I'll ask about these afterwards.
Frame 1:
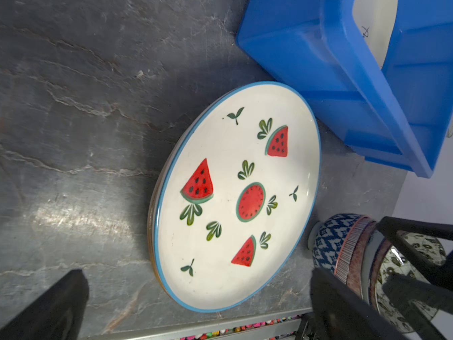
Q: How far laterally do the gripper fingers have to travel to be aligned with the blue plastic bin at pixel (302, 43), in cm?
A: 8.0 right
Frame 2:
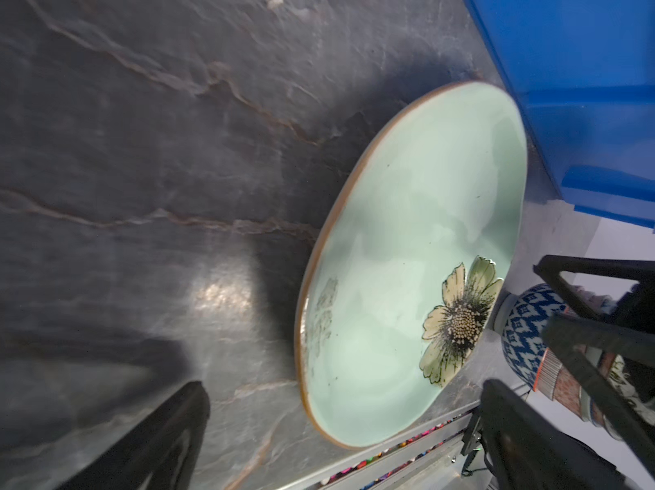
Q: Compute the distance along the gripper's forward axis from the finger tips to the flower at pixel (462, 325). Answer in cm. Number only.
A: 10.4
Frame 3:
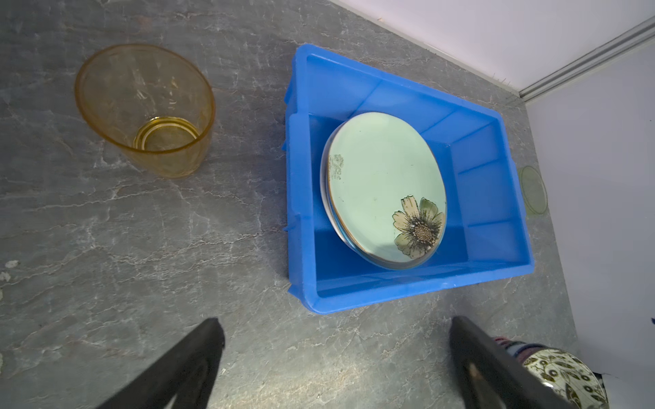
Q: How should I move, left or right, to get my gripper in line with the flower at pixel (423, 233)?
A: right
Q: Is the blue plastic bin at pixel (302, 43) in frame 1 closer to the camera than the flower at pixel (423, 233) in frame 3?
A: yes
